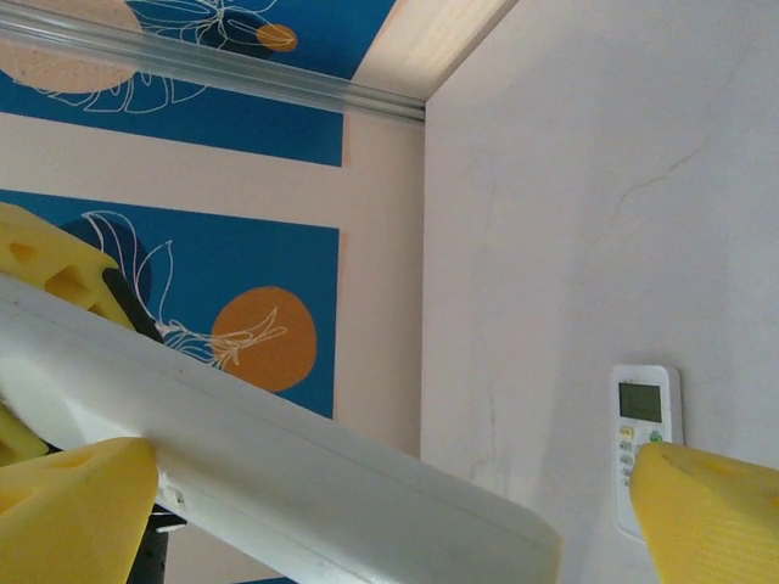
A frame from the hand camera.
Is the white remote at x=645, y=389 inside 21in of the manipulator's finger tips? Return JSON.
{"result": true}
